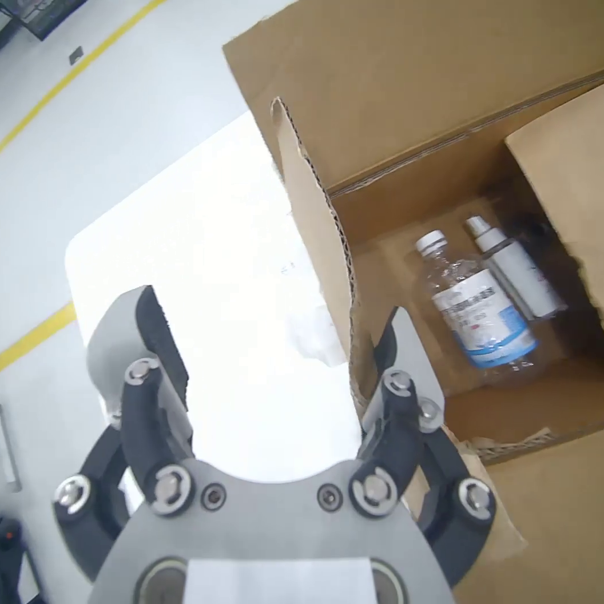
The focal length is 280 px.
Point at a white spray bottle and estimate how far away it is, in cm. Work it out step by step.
Location: (513, 270)
Edges: (475, 216), (550, 317)
Span in the image = √((550 - 475)² + (317 - 216)²) = 126 px
Physical span ≈ 13.7 cm
Depth = focal length · physical span / span in the image = 280 · 13.7 / 126 = 30.4 cm
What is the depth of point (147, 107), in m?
1.357
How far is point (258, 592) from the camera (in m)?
0.047
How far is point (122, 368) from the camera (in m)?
0.081
